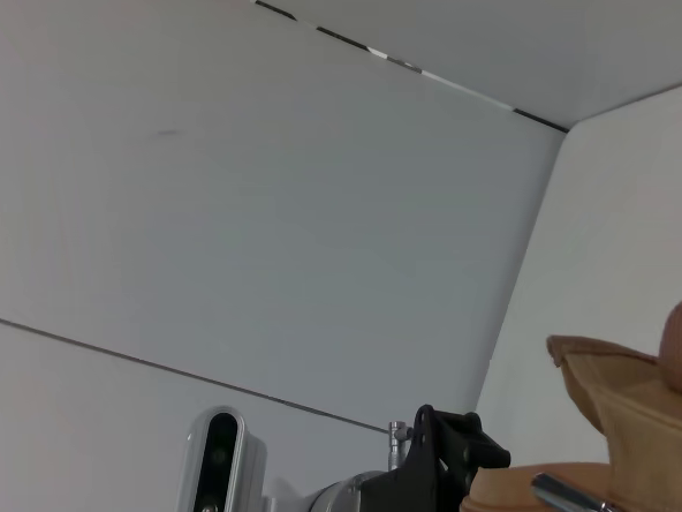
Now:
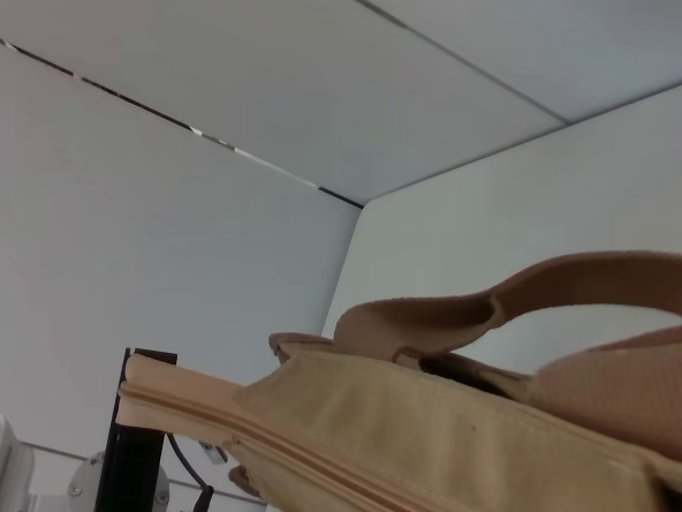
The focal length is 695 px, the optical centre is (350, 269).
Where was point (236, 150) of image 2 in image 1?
[423, 73]
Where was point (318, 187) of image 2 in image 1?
[513, 109]
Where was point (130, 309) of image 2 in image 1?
[315, 250]
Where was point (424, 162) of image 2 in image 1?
[655, 72]
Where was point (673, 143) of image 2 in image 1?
out of view
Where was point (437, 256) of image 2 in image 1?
[673, 189]
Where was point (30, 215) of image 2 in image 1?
[215, 153]
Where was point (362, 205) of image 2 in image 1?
[567, 129]
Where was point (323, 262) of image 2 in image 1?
[517, 195]
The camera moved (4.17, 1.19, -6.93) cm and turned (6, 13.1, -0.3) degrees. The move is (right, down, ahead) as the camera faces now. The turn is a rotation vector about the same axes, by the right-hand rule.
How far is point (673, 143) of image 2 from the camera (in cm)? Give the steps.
Same point in image 1: out of view, so can't triangulate
Estimated depth: about 47.6 cm
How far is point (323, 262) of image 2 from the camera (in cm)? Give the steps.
Same point in image 1: (517, 195)
Lens distortion: small
Without the rotation = (517, 195) rotated by (-6, -13.1, 0.3) degrees = (355, 270)
Disparity in x = 355 - 323 = 32 px
Pixels from centre = 355 - 350 = 5 px
Depth = (focal length * move right - pixels from centre * move ahead) / disparity = (695 * 4.17 - 5 * (-6.93)) / 32 = (2898.15 - (-34.65)) / 32 = 2932.8 / 32 = 91.7 cm
